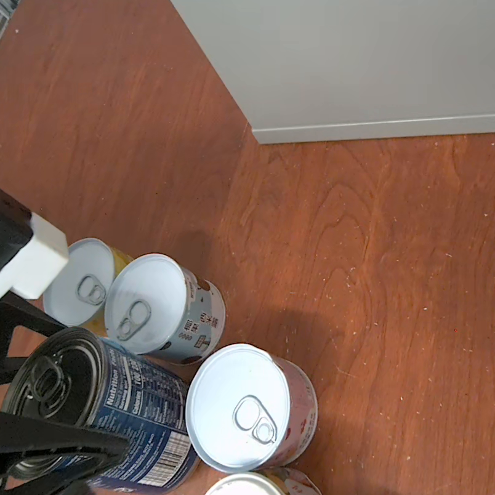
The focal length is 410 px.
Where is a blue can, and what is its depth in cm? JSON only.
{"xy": [83, 382], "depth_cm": 25.0}
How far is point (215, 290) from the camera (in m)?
0.35
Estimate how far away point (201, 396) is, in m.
0.28
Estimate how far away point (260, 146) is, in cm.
41.1
